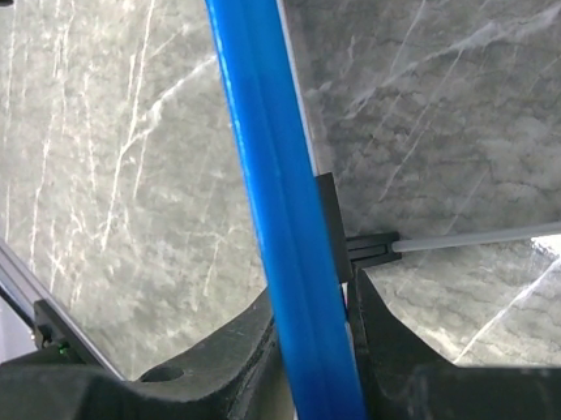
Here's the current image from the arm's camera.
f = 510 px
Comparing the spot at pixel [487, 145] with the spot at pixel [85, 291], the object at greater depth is the spot at pixel [85, 291].
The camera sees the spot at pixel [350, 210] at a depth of 24.9 centimeters.
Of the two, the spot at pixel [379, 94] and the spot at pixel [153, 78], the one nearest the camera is the spot at pixel [379, 94].
